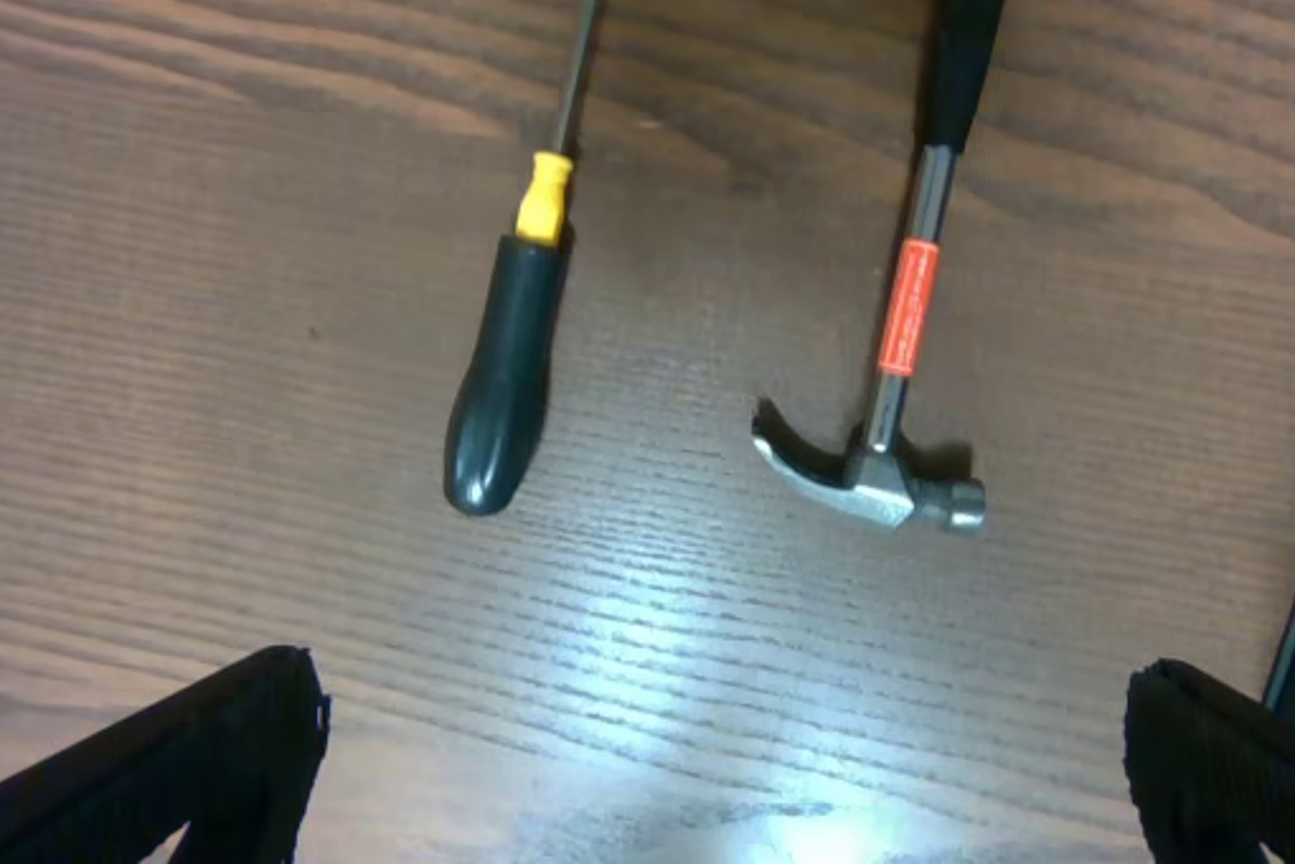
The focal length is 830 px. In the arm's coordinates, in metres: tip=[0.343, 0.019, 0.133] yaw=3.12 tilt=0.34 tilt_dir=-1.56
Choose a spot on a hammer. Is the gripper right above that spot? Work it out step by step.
Hammer: at (864, 484)
Going straight down, the gripper lands at: (730, 468)
Gap right in the image: about 0.036 m
Gap up in the image: about 0.000 m
Image right, in the arm's axes = (cos(yaw), sin(yaw)) = (cos(3.12), sin(3.12)) = (-1.000, 0.022)
Image up, in the arm's axes = (-sin(yaw), cos(yaw)) = (-0.022, -1.000)
Move = gap right * image right + gap up * image up = 0.036 * (-1.000, 0.022) + 0.000 * (-0.022, -1.000) = (-0.036, 0.001) m
Target = tip + move = (0.343, 0.019) + (-0.036, 0.001) = (0.307, 0.020) m
Distance to move = sqrt((-0.036)^2 + 0.001^2) = 0.036 m
Lined up (within 0.02 m)? 0.036 >= 0.02, so no
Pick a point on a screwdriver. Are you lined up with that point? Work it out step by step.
Screwdriver: at (498, 415)
Going straight down, the gripper lands at: (730, 468)
Gap right in the image: about -0.062 m
Gap up in the image: about 0.018 m
Image right, in the arm's axes = (cos(yaw), sin(yaw)) = (cos(3.12), sin(3.12)) = (-1.000, 0.022)
Image up, in the arm's axes = (-sin(yaw), cos(yaw)) = (-0.022, -1.000)
Move = gap right * image right + gap up * image up = -0.062 * (-1.000, 0.022) + 0.018 * (-0.022, -1.000) = (0.062, -0.019) m
Target = tip + move = (0.343, 0.019) + (0.062, -0.019) = (0.405, 0.000) m
Distance to move = sqrt(0.062^2 + (-0.019)^2) = 0.065 m
Lined up (within 0.02 m)? 0.065 >= 0.02, so no
